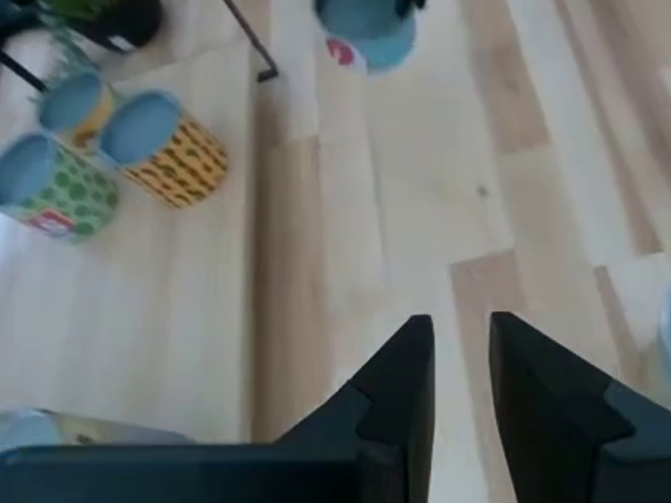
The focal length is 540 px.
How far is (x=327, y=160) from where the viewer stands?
1.443 feet

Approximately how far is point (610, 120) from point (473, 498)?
0.265 metres

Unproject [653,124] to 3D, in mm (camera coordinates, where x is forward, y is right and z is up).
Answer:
(341, 217, 87)

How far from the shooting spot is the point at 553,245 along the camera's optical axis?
336 mm

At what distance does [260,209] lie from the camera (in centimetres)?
44.6

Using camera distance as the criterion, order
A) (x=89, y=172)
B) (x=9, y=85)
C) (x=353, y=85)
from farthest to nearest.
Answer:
(x=9, y=85) > (x=353, y=85) > (x=89, y=172)

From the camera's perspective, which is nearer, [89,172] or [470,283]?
[470,283]

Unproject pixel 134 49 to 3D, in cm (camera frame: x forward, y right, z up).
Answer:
(60.3, -21.2, 21.6)

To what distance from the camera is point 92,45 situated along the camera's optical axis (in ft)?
2.033

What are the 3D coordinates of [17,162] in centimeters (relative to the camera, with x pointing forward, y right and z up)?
(42.7, -23.0, 6.6)

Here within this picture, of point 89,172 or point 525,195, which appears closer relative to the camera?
point 525,195

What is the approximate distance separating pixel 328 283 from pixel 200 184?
116mm

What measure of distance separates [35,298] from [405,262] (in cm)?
27.9

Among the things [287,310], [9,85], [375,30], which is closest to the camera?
[375,30]

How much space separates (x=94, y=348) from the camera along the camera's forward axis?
0.391m

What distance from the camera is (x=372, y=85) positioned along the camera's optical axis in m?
0.456

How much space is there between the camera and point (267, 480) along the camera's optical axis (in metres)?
0.037

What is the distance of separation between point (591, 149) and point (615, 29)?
4.37 inches

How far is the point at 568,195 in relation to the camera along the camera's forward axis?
13.57 inches

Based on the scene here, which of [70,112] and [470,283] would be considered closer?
[470,283]

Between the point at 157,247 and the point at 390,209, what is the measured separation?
0.558 feet

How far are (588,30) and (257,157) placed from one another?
28.8cm

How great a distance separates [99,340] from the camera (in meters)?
0.392
